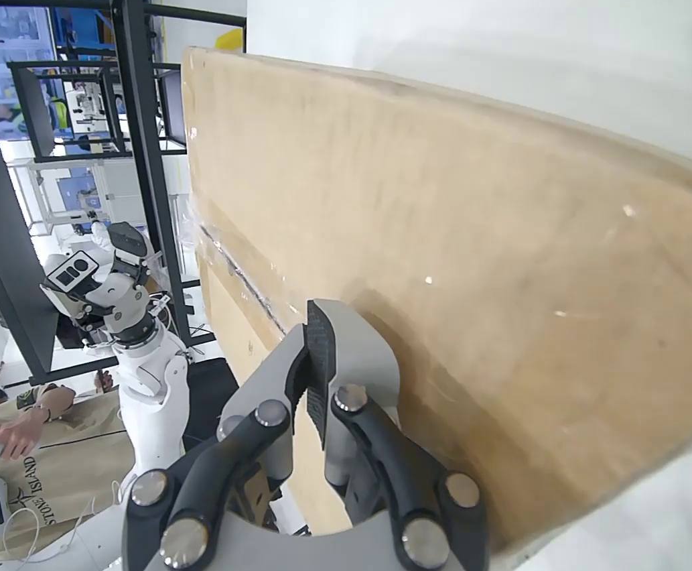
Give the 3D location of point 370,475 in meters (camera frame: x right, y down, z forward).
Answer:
(0.005, 0.046, 0.075)

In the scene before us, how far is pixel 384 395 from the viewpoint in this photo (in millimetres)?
91

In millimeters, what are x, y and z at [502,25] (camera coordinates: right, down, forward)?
(96, -160, 208)

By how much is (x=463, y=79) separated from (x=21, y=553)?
1.294m

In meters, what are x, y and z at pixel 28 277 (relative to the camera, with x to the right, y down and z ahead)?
(-0.757, -0.019, 0.687)

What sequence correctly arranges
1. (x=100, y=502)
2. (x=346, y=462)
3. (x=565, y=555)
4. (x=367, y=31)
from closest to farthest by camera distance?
(x=346, y=462)
(x=565, y=555)
(x=367, y=31)
(x=100, y=502)

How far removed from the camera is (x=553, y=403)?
0.074m

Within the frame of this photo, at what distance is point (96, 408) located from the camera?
0.874 metres

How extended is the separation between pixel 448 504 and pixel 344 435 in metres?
0.028

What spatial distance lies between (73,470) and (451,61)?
1.166m

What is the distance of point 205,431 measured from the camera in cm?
81.1

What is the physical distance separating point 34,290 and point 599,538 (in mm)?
1069

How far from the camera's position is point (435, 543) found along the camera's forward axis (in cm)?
6.0

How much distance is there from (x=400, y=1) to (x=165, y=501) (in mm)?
349

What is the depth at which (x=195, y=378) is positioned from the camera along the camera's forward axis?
0.891m

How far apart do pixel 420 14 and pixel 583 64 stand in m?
0.135

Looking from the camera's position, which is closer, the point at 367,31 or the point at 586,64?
the point at 586,64

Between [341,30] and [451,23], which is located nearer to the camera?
[451,23]

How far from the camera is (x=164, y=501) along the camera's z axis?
6.0cm

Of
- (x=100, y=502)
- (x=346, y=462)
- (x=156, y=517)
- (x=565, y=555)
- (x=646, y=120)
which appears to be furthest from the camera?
(x=100, y=502)

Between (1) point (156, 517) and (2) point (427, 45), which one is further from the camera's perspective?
(2) point (427, 45)

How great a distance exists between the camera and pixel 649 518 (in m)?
0.182

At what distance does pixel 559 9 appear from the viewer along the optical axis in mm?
182
